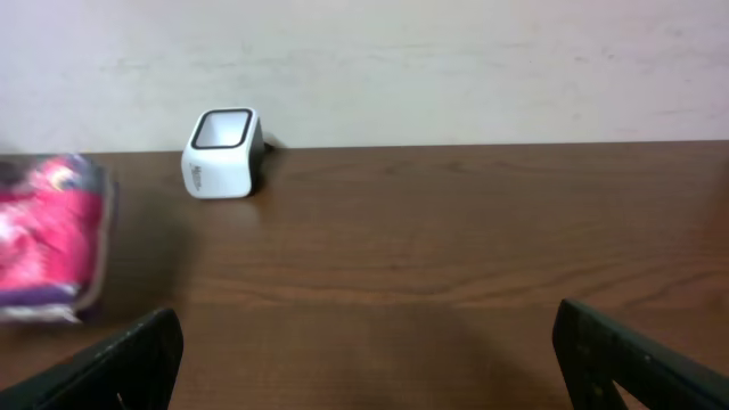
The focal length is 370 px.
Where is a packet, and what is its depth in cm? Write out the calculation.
Pixel: (51, 238)
Opposite edges: (57, 155), (57, 321)
Size in pixels = 321 - 155 = 166 px
True size ≈ 12.7 cm
Depth = focal length · true size / size in pixels = 370 · 12.7 / 166 = 28.3 cm
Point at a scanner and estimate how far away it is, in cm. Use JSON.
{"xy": [222, 154], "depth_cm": 45.1}
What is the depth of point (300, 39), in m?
0.521
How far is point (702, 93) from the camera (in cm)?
53.1
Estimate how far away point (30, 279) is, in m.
0.247
